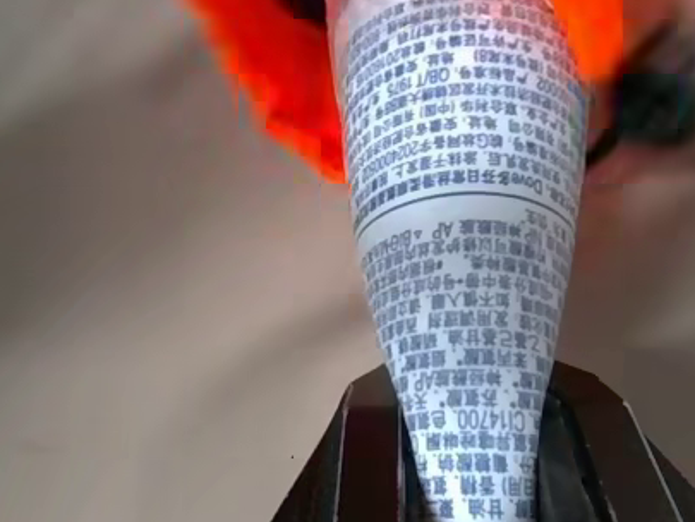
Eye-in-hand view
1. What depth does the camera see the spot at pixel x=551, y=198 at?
0.078 metres.
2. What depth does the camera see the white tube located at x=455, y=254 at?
0.073 metres.
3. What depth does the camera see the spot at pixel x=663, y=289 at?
0.110 metres.
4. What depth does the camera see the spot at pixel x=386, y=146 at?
0.083 metres.
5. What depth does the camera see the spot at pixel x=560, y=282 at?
0.076 metres.
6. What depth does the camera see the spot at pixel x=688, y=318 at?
0.107 metres.
